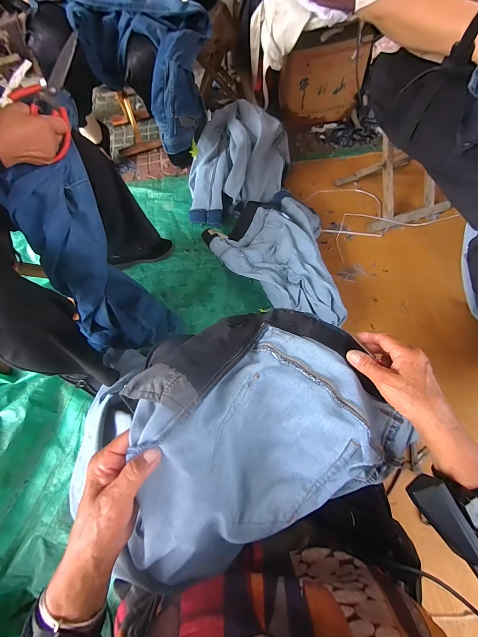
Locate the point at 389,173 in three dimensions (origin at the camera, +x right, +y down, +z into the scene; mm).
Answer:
(471, -455, 885)

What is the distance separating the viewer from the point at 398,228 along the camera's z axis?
963 millimetres

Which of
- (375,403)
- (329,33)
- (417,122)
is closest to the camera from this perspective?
(375,403)

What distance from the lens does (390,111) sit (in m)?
0.67

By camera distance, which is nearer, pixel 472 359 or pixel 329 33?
pixel 472 359

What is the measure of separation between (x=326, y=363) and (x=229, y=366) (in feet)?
0.39

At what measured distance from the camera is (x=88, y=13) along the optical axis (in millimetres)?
718

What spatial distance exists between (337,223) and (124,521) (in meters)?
0.98

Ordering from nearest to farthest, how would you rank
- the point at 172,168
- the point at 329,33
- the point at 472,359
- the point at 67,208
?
the point at 67,208 → the point at 472,359 → the point at 329,33 → the point at 172,168

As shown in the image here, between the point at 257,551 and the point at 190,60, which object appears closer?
the point at 257,551

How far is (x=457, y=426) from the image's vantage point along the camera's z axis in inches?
11.21

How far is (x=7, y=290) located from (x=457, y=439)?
588mm

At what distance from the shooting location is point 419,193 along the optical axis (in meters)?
1.00

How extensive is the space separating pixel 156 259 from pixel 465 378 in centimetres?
95.5

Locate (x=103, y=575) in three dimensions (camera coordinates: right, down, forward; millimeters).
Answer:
(-123, 233, 255)

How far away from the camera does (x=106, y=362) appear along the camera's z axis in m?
0.71

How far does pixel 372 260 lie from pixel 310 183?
0.38 m

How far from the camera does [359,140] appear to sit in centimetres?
116.0

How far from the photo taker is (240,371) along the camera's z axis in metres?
0.33

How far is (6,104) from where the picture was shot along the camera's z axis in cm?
45.4

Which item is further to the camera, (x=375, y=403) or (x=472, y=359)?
(x=472, y=359)

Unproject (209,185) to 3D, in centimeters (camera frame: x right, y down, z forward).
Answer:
(-10.2, -45.5, 96.1)

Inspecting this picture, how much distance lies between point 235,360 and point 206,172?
85.4 cm
